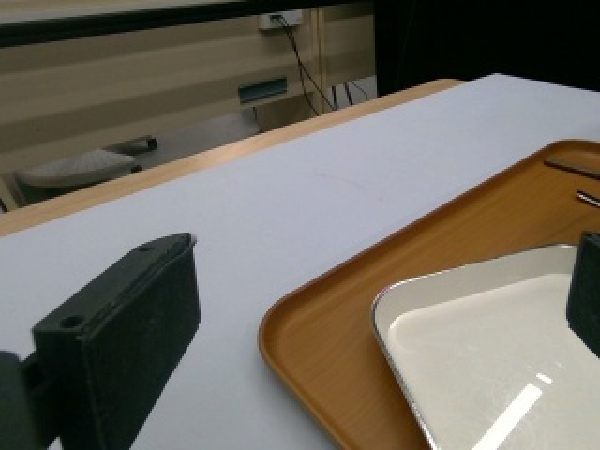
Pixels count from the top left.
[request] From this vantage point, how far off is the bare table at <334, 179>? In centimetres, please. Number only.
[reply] 38.1
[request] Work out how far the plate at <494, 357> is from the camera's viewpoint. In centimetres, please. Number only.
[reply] 19.4
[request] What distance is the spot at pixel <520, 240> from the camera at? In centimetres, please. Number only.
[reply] 27.0
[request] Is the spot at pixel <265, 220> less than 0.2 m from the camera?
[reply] No.
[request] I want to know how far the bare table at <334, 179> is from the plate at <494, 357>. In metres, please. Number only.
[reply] 0.226
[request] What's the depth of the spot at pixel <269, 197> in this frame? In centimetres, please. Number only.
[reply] 36.0
